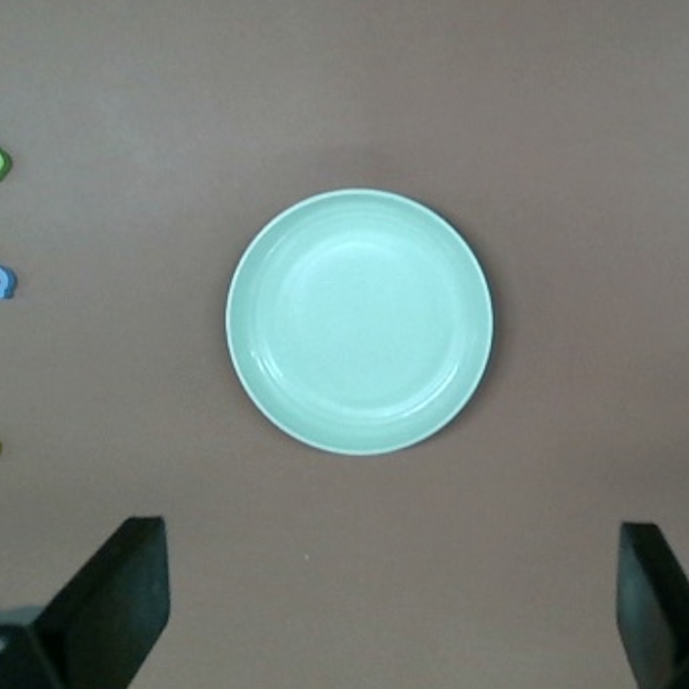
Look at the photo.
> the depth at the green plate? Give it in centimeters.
~59.0 centimetres
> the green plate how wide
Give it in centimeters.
~20.0 centimetres
